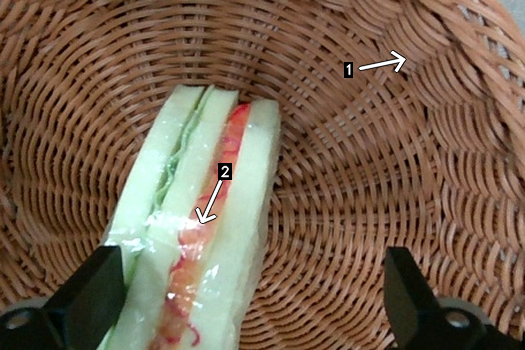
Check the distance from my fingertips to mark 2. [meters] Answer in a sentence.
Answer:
The gap between the jaw tips and mark 2 is about 0.026 metres.
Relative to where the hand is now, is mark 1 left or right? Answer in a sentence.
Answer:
Compared with the jaws, mark 1 is off to the right.
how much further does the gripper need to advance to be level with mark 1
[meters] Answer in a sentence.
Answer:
Depth-wise, along the approach, mark 1 lies in front of the fingers by 0.027 metres.
